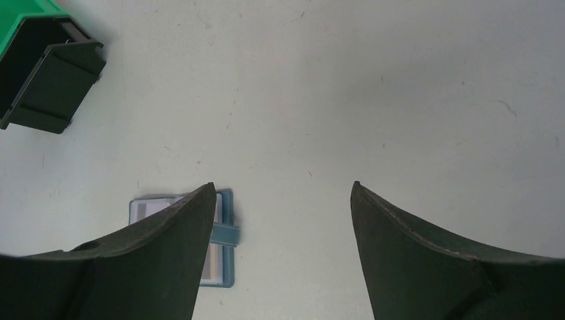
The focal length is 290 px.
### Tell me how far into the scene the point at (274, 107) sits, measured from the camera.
about 32.5 cm

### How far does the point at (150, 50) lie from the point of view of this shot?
about 43.0 cm

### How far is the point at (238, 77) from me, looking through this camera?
about 35.3 cm

